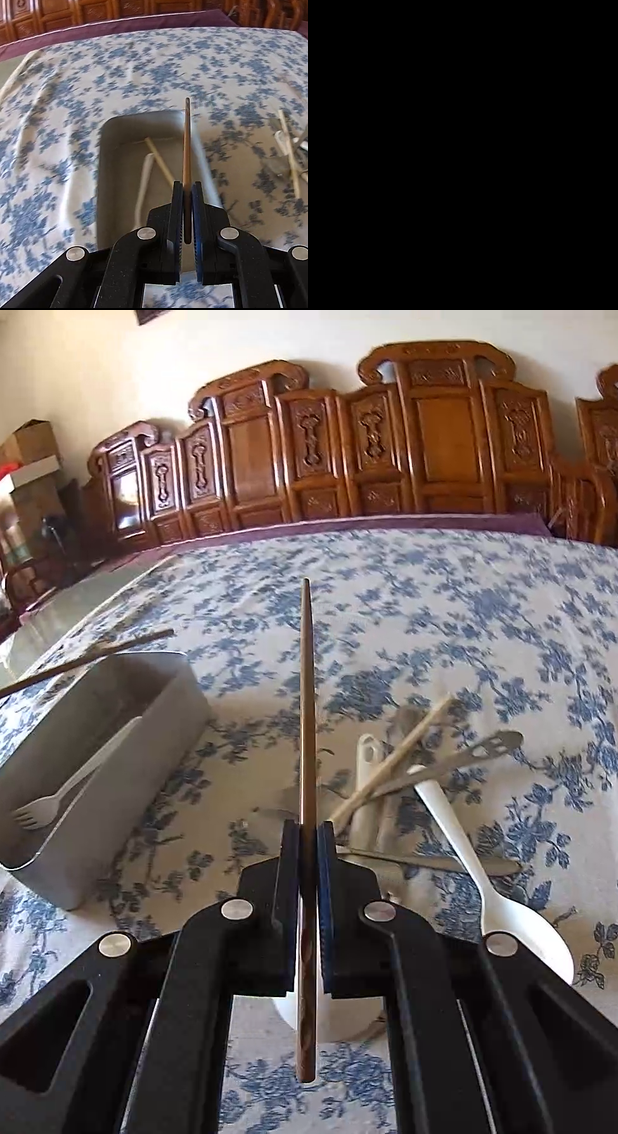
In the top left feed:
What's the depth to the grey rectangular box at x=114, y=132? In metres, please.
Roughly 0.31 m.
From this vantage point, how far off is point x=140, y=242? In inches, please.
Roughly 3 in.
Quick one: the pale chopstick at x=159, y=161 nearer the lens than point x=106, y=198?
No.
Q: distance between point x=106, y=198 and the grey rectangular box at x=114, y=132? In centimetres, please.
Roughly 10 cm.
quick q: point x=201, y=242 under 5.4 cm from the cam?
No.
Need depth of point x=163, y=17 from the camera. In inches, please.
Roughly 42 in.
